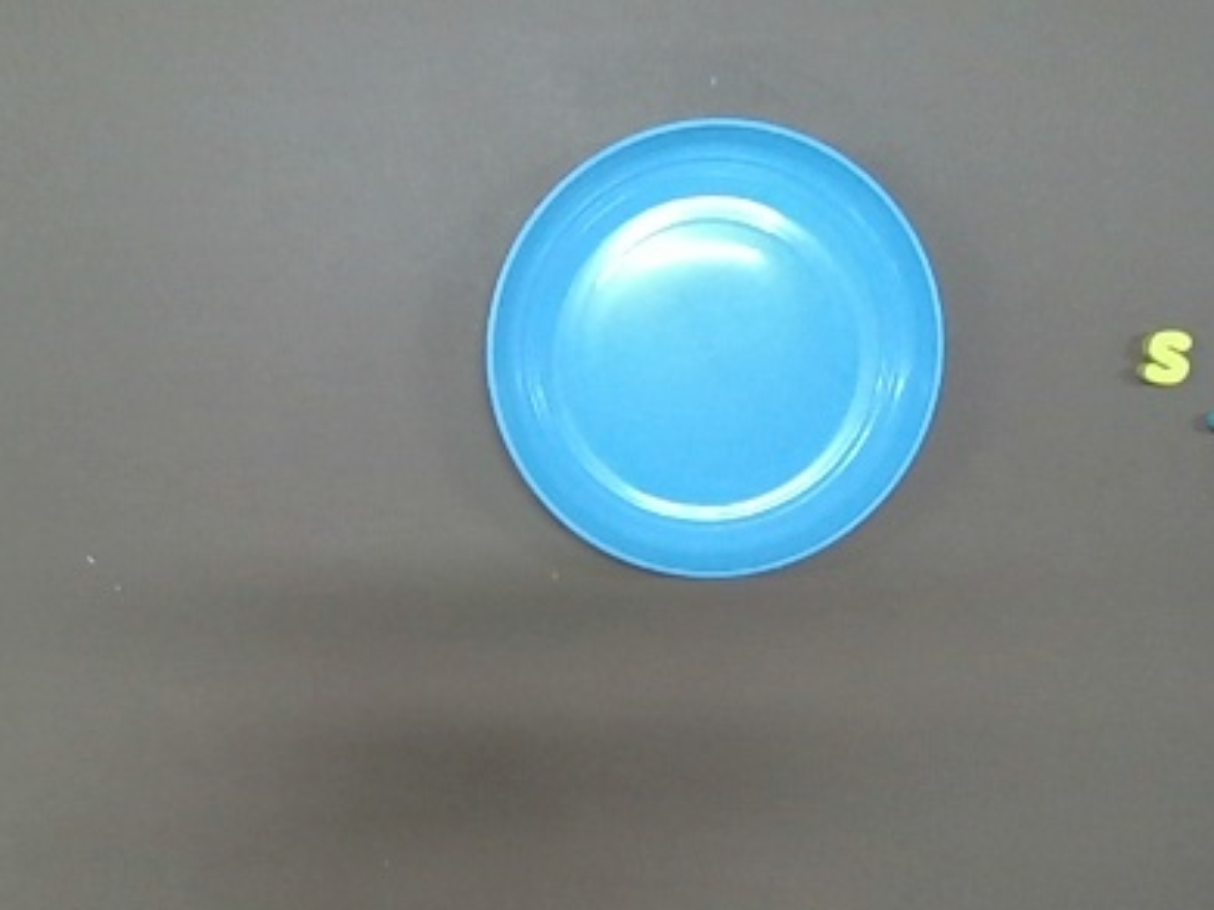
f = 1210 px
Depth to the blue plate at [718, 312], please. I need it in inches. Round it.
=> 21 in
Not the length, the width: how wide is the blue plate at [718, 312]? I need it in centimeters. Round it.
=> 20 cm
